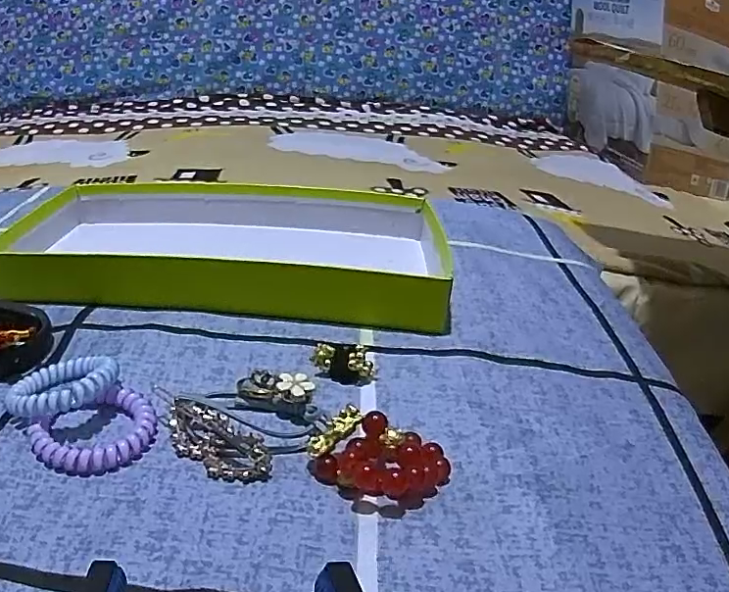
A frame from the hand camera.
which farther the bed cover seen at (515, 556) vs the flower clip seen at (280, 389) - The flower clip.
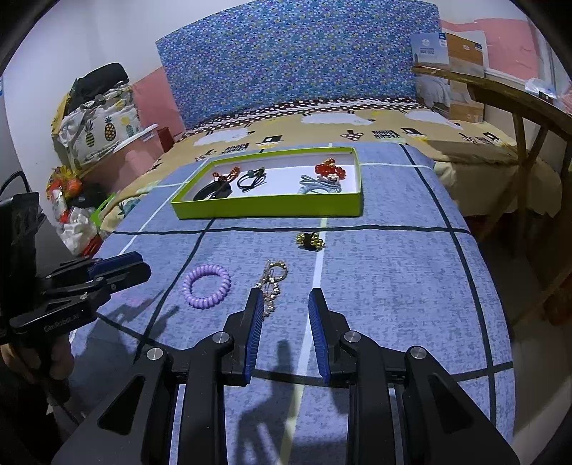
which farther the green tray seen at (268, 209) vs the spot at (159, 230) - The spot at (159, 230).
